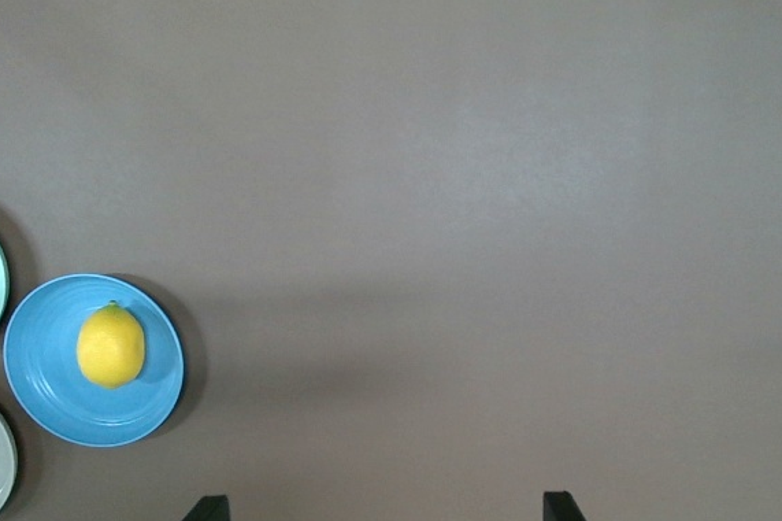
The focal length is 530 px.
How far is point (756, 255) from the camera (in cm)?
58.1
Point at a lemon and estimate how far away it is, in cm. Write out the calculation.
Location: (111, 348)
Endpoints: (89, 315), (130, 378)
Apparent size = √((130 − 89)² + (378 − 315)²) = 75 px
True size ≈ 7.7 cm
Distance from the camera = focal length × true size ÷ apparent size = 530 × 7.7 ÷ 75 = 54.4 cm
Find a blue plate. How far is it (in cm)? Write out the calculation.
Location: (89, 414)
Endpoints: (4, 360), (182, 360)
Apparent size = 182 − 4 = 178 px
True size ≈ 19.0 cm
Distance from the camera = focal length × true size ÷ apparent size = 530 × 19.0 ÷ 178 = 56.6 cm
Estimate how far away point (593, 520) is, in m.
0.631
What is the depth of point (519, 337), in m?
0.597
